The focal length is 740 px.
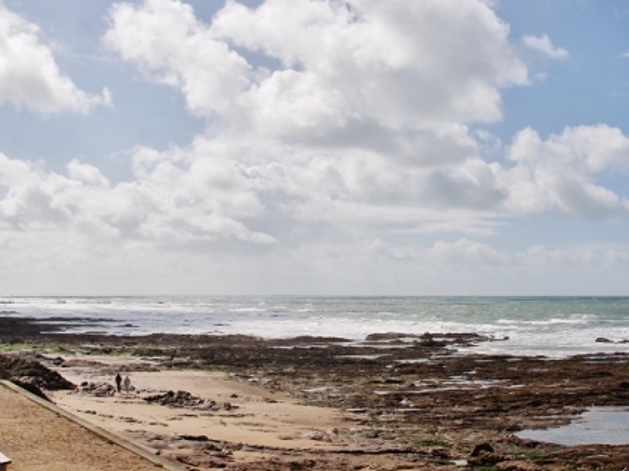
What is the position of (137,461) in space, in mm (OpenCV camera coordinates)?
(-2686, 3472, 11627)

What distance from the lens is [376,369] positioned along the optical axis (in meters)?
33.0

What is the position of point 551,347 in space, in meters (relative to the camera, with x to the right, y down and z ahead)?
(14.32, 6.80, 43.35)

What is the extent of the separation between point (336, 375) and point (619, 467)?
18.5 metres

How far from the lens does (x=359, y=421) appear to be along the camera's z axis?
19.6 metres

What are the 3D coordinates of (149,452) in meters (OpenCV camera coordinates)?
(-2.67, 3.55, 12.37)

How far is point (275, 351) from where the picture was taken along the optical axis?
140ft

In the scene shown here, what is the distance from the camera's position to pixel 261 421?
1950 centimetres

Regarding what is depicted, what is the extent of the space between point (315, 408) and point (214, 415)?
3514mm

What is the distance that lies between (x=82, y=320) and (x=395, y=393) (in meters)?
62.7

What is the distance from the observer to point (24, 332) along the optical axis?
5967cm

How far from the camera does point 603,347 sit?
42658mm

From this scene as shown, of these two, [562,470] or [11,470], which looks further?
[562,470]

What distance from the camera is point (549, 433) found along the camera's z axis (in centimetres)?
1765

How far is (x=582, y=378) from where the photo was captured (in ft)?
90.7

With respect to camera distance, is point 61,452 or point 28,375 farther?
point 28,375

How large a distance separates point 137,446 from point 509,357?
27069mm

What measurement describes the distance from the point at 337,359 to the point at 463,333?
1772 cm

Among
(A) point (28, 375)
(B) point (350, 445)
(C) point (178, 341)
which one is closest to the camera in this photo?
(B) point (350, 445)

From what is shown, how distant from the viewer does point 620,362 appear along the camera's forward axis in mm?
33349

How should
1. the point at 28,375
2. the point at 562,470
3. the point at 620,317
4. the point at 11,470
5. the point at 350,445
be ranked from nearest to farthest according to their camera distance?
1. the point at 11,470
2. the point at 562,470
3. the point at 350,445
4. the point at 28,375
5. the point at 620,317

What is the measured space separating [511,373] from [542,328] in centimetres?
3360
